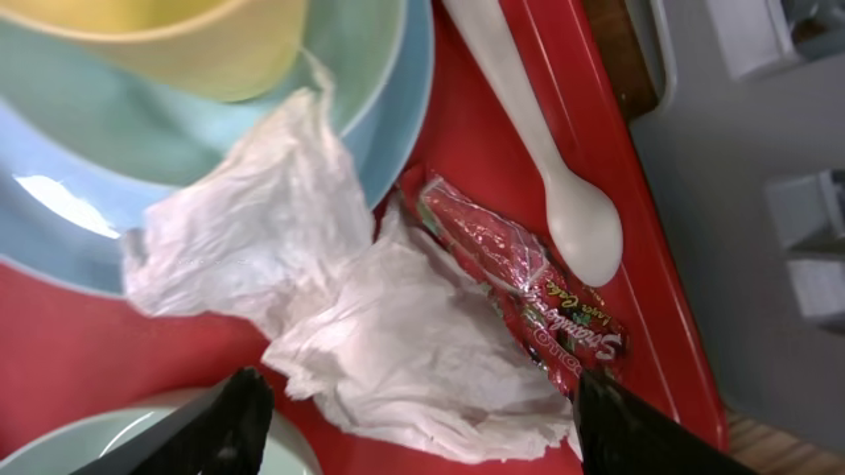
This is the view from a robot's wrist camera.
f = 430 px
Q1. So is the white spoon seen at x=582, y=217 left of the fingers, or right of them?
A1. right

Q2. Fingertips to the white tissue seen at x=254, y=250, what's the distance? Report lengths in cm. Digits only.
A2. 7.2

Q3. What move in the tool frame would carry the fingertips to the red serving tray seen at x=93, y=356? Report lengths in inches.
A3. 5.0 left, 1.6 down and 2.2 forward

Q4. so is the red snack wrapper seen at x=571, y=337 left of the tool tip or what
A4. No.

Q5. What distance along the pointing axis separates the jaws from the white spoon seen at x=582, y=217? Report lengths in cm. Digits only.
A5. 10.0

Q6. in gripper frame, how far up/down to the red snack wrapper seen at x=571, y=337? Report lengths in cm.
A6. 4.4 down

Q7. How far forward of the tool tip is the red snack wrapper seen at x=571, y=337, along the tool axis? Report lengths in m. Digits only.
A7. 0.072

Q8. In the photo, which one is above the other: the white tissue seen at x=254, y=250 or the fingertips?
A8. The white tissue seen at x=254, y=250.

